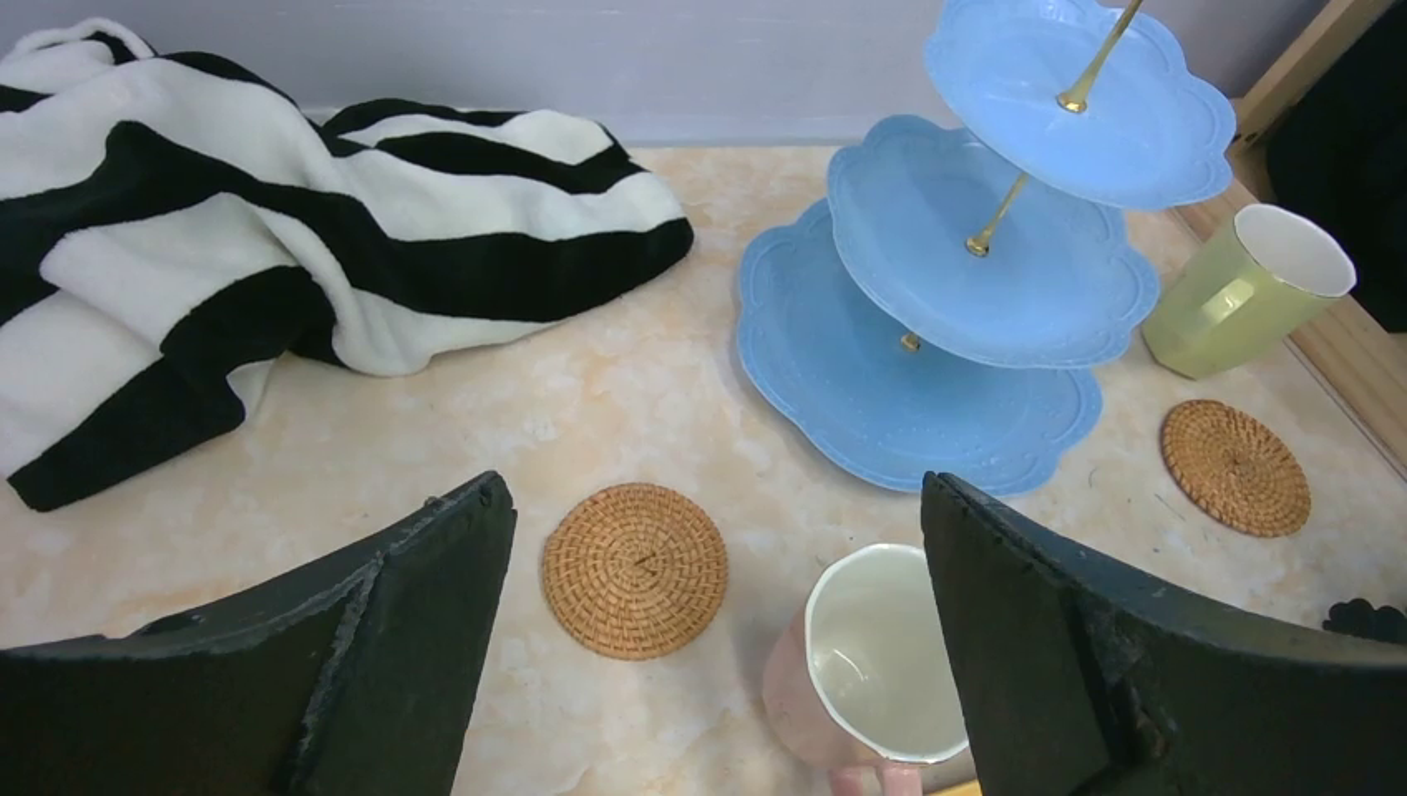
To reach the cup, does the cork coaster at (x=637, y=554) need to go left or right, judging by the image?
right

Does the cup span more than 100 millimetres in width? Answer yes or no.
No.

With respect to the image's vertical axis, is the cork coaster at (x=637, y=554) displaced down or up from the cup?
down

